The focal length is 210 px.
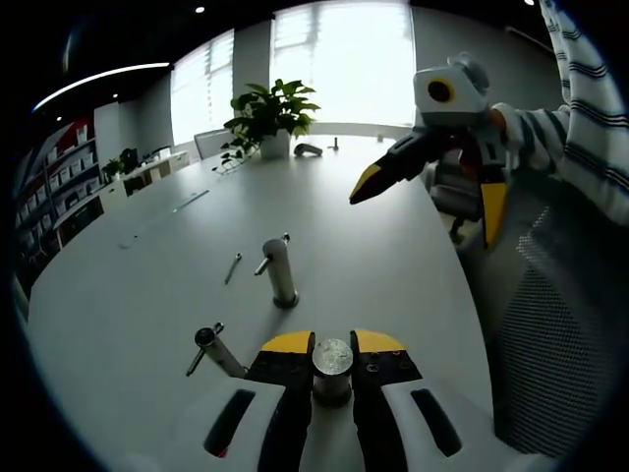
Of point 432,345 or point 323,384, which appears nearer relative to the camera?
point 323,384

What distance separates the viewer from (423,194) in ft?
1.458

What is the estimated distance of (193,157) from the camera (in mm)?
3039

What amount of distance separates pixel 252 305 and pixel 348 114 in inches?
96.91

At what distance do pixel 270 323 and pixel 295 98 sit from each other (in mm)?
869

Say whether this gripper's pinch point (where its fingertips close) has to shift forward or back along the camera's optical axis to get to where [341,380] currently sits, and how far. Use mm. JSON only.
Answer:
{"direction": "back", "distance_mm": 31}

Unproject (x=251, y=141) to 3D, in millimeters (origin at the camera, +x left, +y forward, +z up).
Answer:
(301, 707, 388)

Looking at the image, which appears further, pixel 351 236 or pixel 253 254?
pixel 351 236

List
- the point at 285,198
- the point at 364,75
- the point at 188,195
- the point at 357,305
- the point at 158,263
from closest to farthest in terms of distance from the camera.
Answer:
the point at 357,305 → the point at 158,263 → the point at 285,198 → the point at 188,195 → the point at 364,75

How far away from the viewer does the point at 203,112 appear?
2.529 meters

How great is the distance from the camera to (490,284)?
0.201 meters

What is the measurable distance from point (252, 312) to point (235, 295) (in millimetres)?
32

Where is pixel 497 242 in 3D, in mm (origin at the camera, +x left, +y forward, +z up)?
(-221, 207, -2)

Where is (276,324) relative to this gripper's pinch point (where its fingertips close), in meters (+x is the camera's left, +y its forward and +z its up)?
(0.049, 0.055, -0.016)

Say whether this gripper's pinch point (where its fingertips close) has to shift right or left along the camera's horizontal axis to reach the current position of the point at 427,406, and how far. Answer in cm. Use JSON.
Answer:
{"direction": "right", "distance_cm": 2.8}

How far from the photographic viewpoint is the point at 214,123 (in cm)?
260.7

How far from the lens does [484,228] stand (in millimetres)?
111

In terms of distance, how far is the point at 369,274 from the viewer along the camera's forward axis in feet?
0.742

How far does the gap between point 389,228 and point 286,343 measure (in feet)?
0.836

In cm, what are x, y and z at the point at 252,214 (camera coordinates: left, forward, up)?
(13.8, 35.8, 4.7)

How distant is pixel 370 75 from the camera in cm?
176.7

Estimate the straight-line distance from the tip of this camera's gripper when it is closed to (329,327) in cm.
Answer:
5.7

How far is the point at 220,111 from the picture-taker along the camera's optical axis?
2474 millimetres

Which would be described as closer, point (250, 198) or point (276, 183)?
point (250, 198)

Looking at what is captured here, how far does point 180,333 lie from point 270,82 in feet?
9.456

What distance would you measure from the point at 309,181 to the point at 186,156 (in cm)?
301.3

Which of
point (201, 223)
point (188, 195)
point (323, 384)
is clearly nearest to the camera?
point (323, 384)
